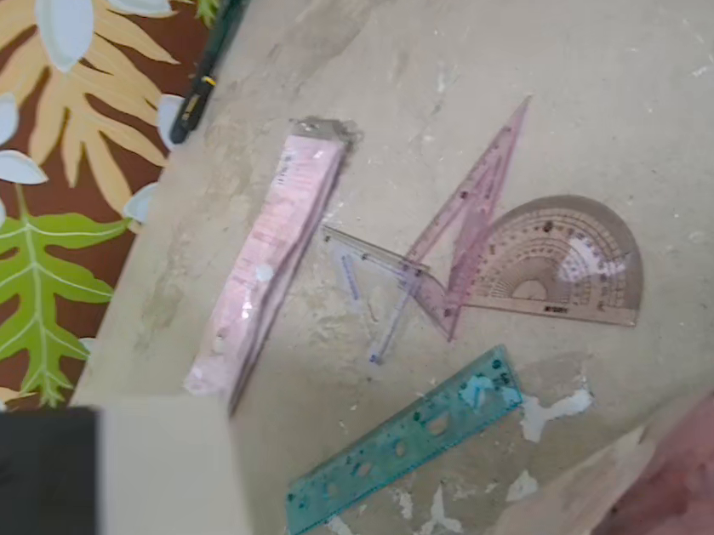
[request] What gripper opening do I need for the protractor? Answer in inches.
[reply] 2.2 inches
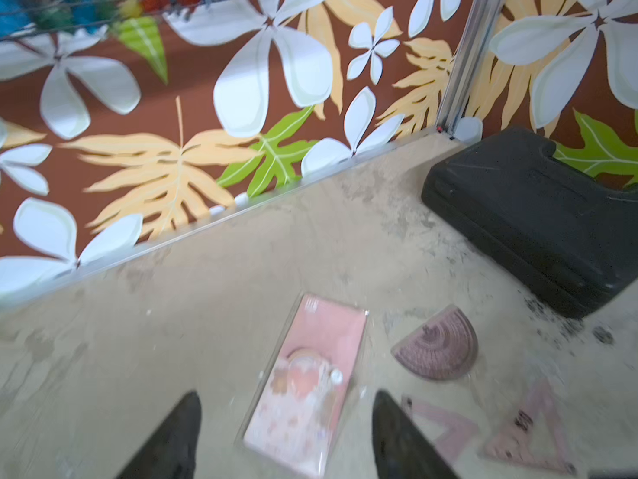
[request] What gripper opening do I need for the pink ruler set pack? Answer in inches.
[reply] 3.2 inches
